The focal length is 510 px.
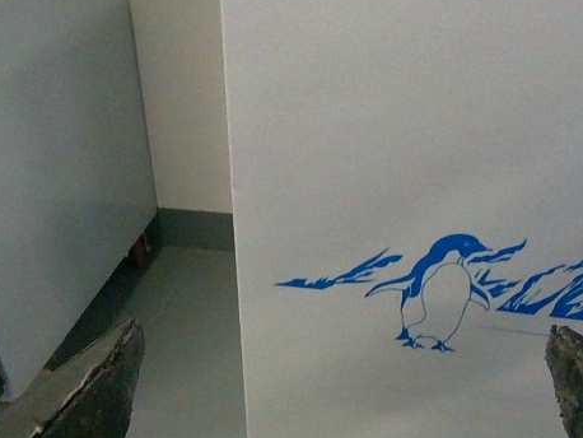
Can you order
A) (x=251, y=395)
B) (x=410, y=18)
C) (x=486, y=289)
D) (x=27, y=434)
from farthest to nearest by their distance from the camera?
(x=251, y=395) → (x=486, y=289) → (x=410, y=18) → (x=27, y=434)

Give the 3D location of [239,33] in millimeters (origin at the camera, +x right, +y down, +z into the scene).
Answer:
(-36, -128, 355)

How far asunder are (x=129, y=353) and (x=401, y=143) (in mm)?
313

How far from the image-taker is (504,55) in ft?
1.069

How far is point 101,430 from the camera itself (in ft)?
0.270

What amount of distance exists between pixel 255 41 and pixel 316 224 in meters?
0.152

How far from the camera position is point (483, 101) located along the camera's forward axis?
0.346 meters

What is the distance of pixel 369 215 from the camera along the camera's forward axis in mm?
409

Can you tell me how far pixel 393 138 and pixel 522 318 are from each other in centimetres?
19.6

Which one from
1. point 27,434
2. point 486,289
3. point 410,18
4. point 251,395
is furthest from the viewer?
point 251,395

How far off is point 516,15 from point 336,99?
125mm

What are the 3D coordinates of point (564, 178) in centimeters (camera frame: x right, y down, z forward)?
(19.7, -2.9, 36.3)

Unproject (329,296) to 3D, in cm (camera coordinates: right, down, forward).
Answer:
(3.4, 6.9, 45.6)

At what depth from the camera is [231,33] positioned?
358 mm

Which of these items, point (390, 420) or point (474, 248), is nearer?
point (474, 248)

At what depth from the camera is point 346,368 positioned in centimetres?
49.3

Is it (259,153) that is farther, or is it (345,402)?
(345,402)

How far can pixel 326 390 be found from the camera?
1.683 feet

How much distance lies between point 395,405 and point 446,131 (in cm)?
28.6

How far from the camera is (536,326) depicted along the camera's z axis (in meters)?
0.427

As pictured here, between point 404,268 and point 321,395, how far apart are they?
18.0cm

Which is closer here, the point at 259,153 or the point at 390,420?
the point at 259,153

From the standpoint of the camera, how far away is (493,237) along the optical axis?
39.5cm
